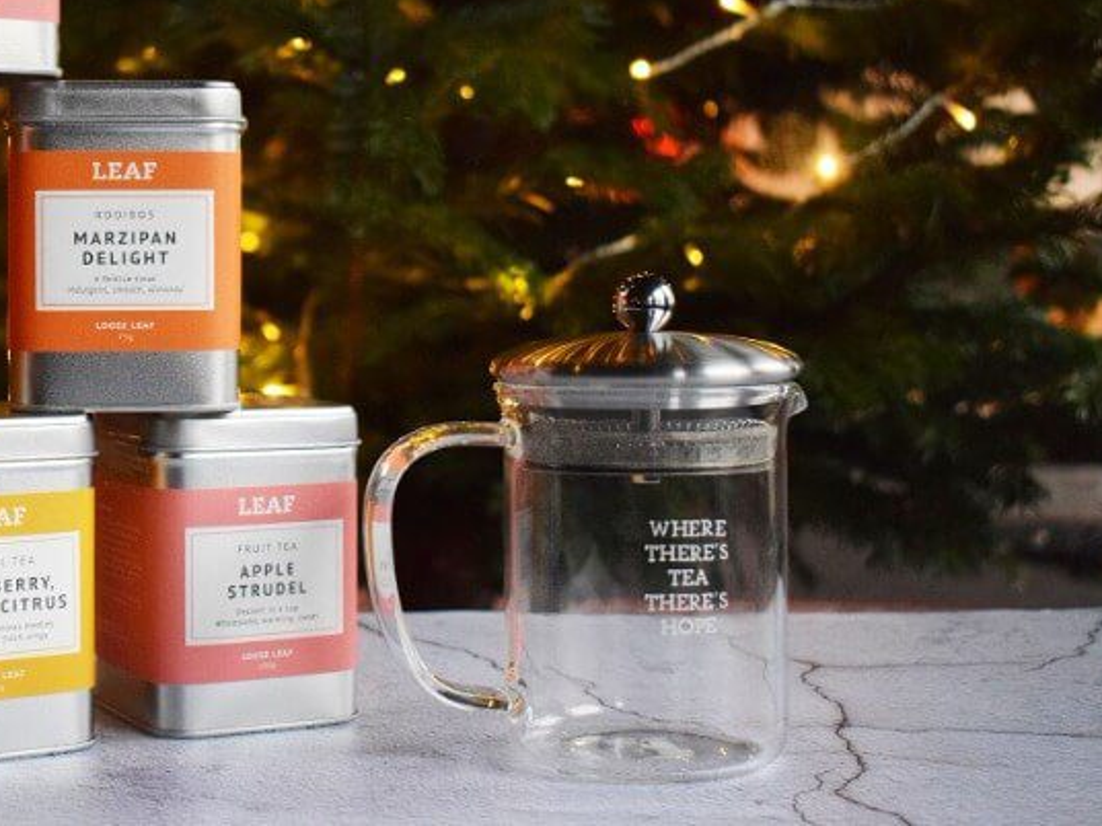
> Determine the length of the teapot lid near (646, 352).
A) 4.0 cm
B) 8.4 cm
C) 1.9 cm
B
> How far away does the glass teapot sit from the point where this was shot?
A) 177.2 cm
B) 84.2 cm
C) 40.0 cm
B
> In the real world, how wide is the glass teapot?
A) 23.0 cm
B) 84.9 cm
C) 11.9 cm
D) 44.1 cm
C
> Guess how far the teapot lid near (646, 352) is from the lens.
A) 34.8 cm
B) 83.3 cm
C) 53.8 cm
B
